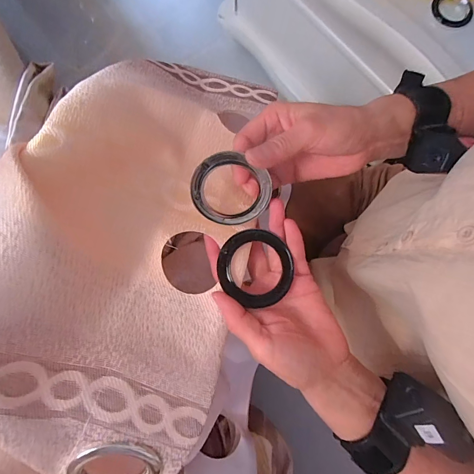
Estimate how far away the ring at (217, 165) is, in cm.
26.2
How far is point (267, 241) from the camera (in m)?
0.260
